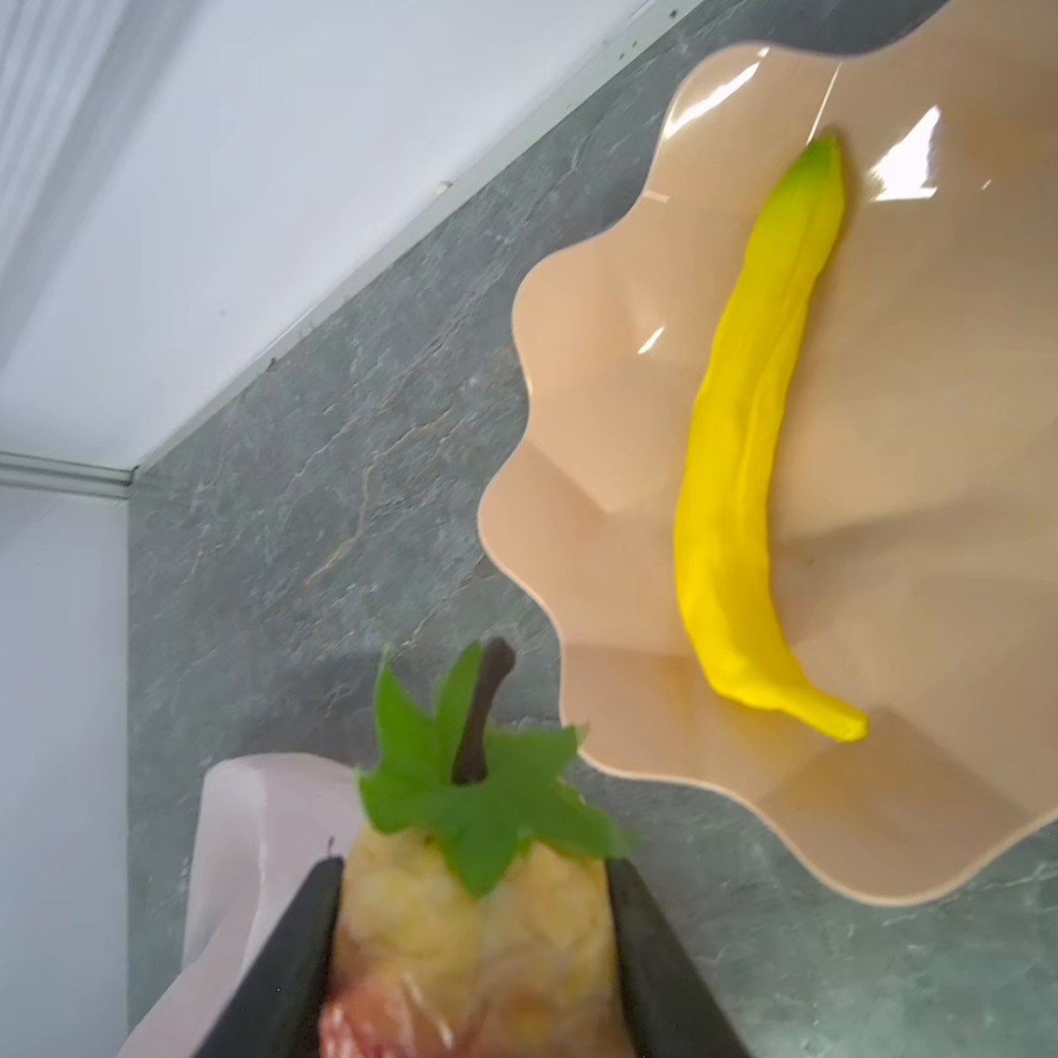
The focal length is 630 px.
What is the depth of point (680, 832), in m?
0.28
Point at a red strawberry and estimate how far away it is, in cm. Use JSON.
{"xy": [473, 930], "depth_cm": 7.1}
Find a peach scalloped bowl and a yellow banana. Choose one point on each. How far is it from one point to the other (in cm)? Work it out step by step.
Peach scalloped bowl: pixel (1015, 581), depth ≈ 19.4 cm
Yellow banana: pixel (745, 464), depth ≈ 23.8 cm
Gap across the image ≈ 7.5 cm
Depth gap = 23.8 − 19.4 = 4.4 cm
Distance = √(gap across the image² + depth gap²) = √(7.5² + 4.4²) = 8.7 cm
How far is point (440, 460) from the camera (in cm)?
39.7
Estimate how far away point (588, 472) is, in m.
0.28
